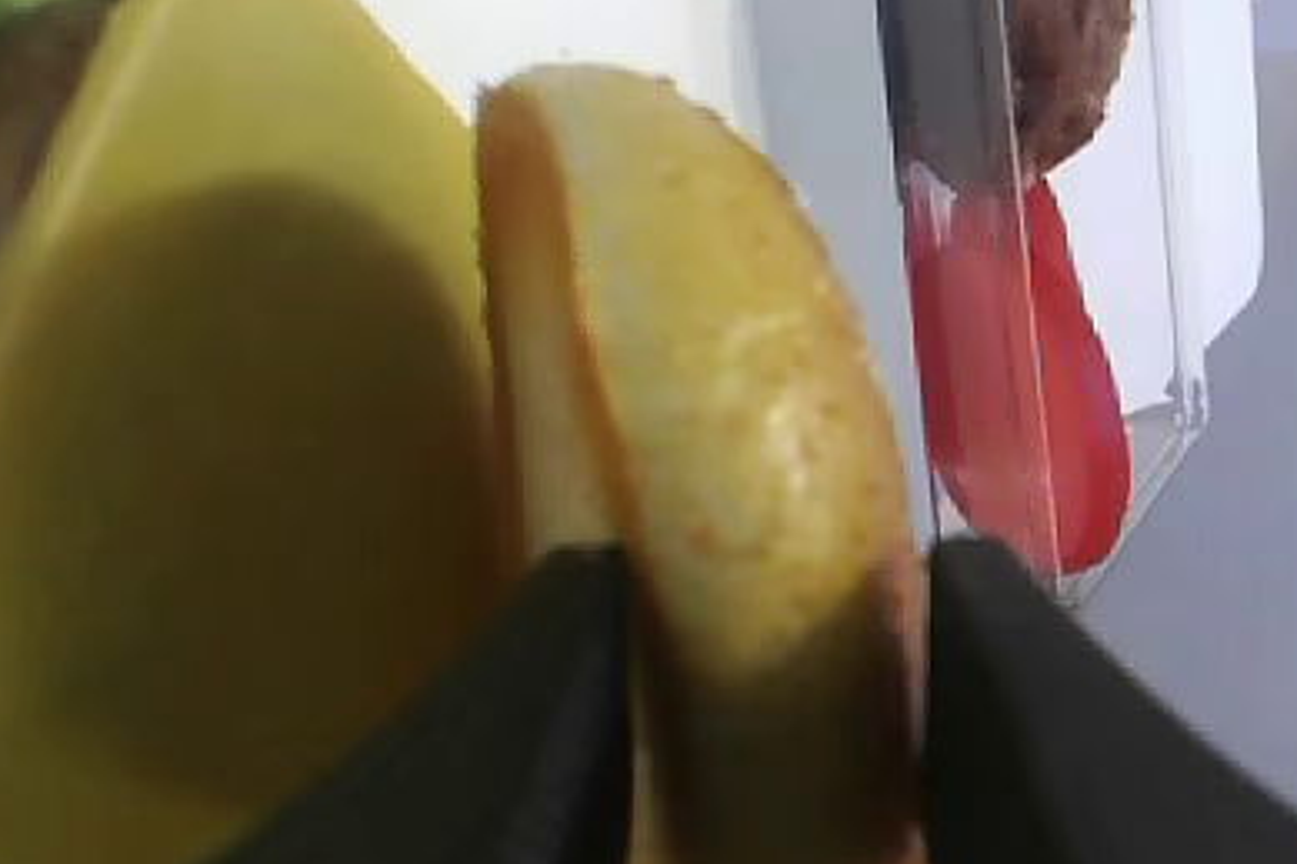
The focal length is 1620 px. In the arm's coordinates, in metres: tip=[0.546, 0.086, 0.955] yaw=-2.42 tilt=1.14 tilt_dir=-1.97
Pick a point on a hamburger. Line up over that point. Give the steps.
Hamburger: pixel (155, 378)
Spot straight below the gripper: (289, 677)
Offset right in the picture ≈ -0.015 m
Offset up in the picture ≈ 0.025 m
Picture right, in the arm's axes = (cos(yaw), sin(yaw)) = (cos(-2.42), sin(-2.42)) = (-0.751, -0.661)
Picture up, in the arm's axes = (-sin(yaw), cos(yaw)) = (0.661, -0.751)
Move = offset right * picture right + offset up * picture up = -0.015 * (-0.751, -0.661) + 0.025 * (0.661, -0.751) = (0.028, -0.009) m
New position = tip + move = (0.546, 0.086) + (0.028, -0.009) = (0.574, 0.077) m
Distance to move = sqrt(0.028^2 + (-0.009)^2) = 0.029 m
Lined up already (within 0.02 m)? 0.029 >= 0.02, so no
